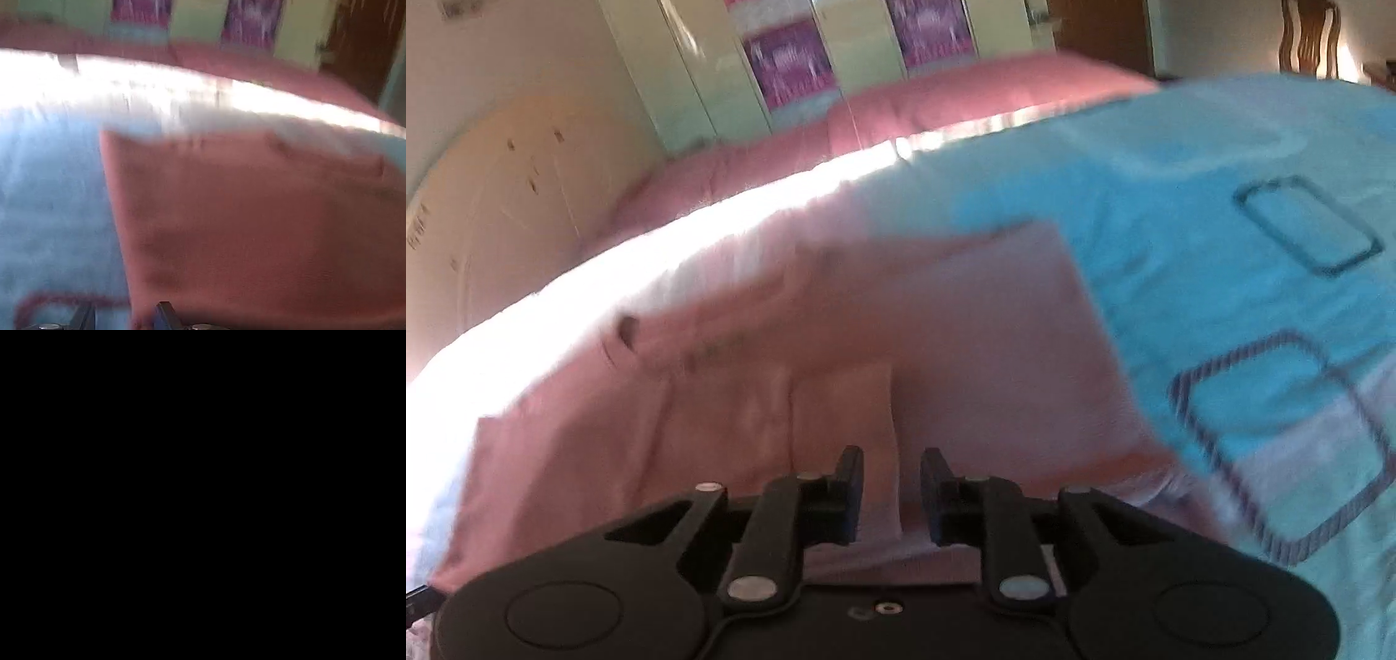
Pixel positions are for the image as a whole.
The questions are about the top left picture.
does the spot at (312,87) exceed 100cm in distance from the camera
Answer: yes
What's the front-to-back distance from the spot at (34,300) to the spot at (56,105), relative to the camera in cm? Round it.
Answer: 19cm
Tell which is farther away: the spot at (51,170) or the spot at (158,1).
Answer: the spot at (158,1)
